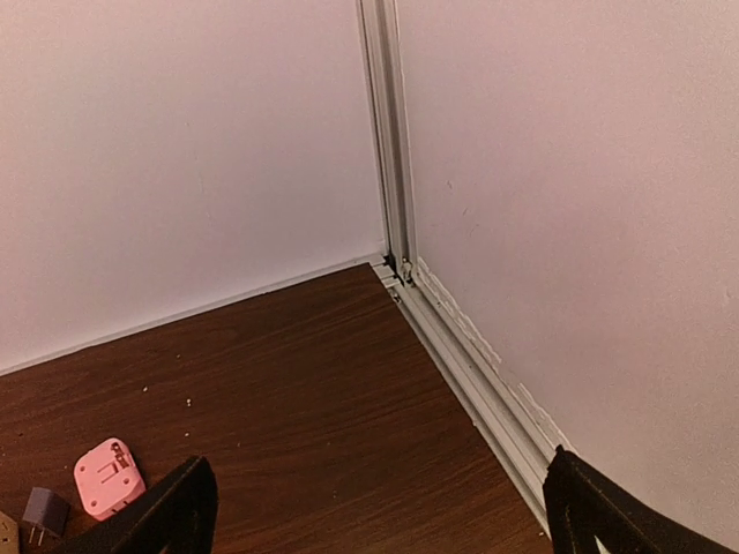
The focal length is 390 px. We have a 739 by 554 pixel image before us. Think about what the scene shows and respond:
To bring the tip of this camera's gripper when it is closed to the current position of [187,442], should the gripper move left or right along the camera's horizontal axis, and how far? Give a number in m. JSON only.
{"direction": "left", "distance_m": 0.156}

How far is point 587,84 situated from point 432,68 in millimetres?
177

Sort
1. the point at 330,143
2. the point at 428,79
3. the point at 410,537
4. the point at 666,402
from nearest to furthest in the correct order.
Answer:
1. the point at 666,402
2. the point at 410,537
3. the point at 428,79
4. the point at 330,143

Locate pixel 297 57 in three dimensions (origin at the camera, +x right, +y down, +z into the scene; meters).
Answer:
(-0.078, -0.217, 0.345)

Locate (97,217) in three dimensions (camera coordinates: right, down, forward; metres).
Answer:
(-0.301, -0.062, 0.349)

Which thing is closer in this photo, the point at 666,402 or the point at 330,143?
the point at 666,402

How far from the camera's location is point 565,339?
241 mm

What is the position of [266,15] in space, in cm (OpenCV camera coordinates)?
(-10.5, -25.0, 31.2)

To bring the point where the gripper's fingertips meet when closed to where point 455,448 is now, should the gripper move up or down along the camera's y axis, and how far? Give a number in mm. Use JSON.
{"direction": "down", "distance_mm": 69}

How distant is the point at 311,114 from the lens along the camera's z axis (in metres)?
0.381

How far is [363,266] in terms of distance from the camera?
0.454 m

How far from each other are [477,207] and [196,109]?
0.931 ft

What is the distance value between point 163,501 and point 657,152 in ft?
0.683

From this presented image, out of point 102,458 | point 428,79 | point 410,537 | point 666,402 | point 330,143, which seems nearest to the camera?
point 666,402

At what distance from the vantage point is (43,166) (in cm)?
29.8

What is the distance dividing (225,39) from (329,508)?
407 mm

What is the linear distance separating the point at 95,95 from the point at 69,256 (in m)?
0.185

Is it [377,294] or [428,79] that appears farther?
[377,294]

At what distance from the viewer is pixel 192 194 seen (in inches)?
14.92

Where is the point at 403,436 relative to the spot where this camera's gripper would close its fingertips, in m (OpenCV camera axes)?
(0.019, 0.064, 0.177)

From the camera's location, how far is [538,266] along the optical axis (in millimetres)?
250

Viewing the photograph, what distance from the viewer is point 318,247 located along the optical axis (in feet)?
1.512

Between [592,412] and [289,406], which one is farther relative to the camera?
[289,406]

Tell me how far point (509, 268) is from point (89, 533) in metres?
0.293

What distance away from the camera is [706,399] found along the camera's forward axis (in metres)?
0.130

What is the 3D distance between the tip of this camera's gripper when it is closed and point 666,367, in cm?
15.8

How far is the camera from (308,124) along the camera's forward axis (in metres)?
0.385
